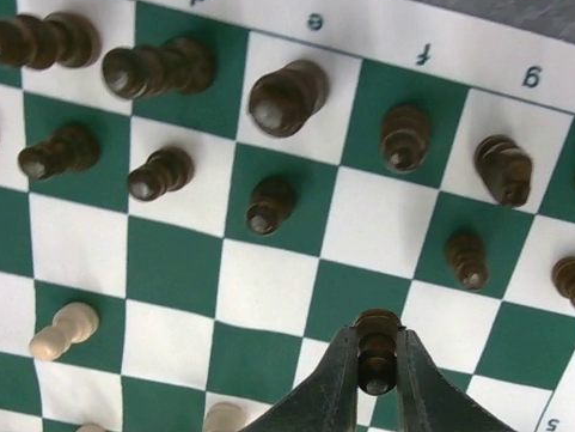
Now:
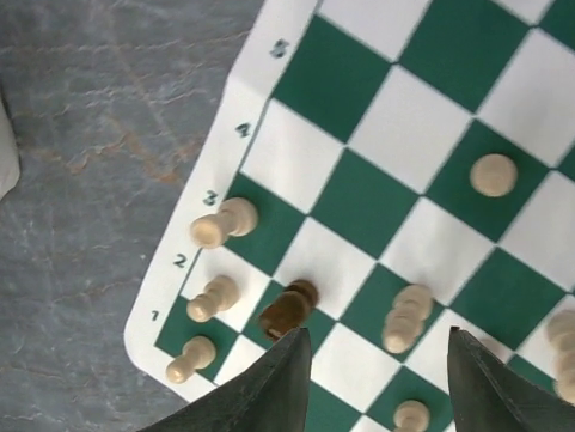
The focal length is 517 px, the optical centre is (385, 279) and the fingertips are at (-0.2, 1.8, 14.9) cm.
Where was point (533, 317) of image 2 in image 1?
[196, 417]
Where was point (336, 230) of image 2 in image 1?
out of view
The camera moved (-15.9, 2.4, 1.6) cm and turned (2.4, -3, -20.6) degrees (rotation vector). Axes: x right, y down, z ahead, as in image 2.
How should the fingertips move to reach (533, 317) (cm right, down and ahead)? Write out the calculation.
Same point in image 1: (196, 417)
Lens distortion: small
Without the rotation = (196, 417) rotated by (-2.4, 3, 20.6) degrees = (184, 367)
Parallax in x = 184 - 533 = -349 px
Pixels from centre = 184 - 385 = -201 px
Depth = (focal length * move right - pixels from centre * move ahead) / parallax = (517 * (-15.9) - (-201) * 1.6) / (-349) = (-8220.3 - (-321.6)) / (-349) = -7898.7 / (-349) = 22.6 cm
Right of the camera = (x - centre x) * depth / focal length = (533 - 385) * 22.6 / 517 = 6.5 cm
Down from the camera = (y - centre y) * depth / focal length = (317 - 279) * 22.6 / 517 = 1.7 cm
Offset = (right, down, depth) - fingertips = (6.5, 1.7, 22.6) - (-0.2, 1.8, 14.9) = (6.7, -0.1, 7.7) cm
Between the fingers? no
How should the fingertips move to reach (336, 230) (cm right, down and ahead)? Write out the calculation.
Same point in image 1: out of view, so can't triangulate
Depth ≈ 22.8 cm
Right of the camera = (x - centre x) * depth / focal length = (336 - 385) * 22.8 / 517 = -2.2 cm
Down from the camera = (y - centre y) * depth / focal length = (230 - 279) * 22.8 / 517 = -2.2 cm
Offset = (right, down, depth) - fingertips = (-2.2, -2.2, 22.8) - (-0.2, 1.8, 14.9) = (-2.0, -4.0, 7.9) cm
Between the fingers? no
